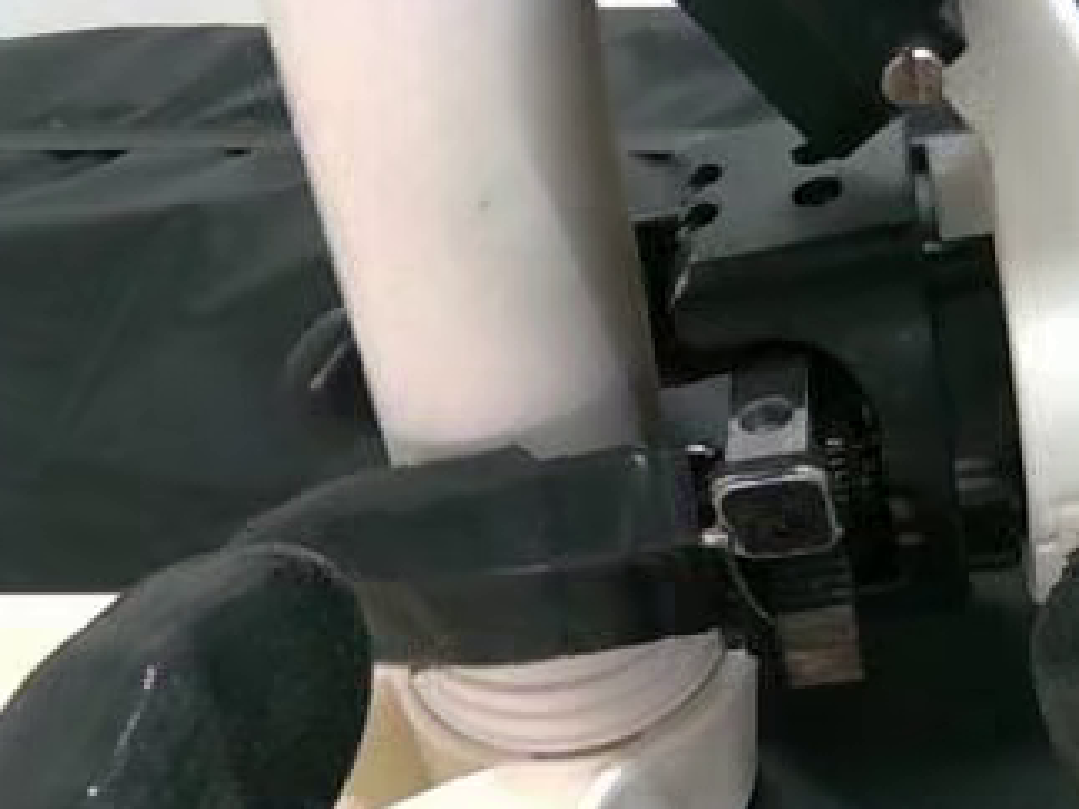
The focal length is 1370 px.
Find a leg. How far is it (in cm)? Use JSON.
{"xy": [439, 95], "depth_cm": 15.1}
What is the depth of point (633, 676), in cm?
18.0
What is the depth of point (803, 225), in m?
0.161
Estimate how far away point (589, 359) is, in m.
0.171
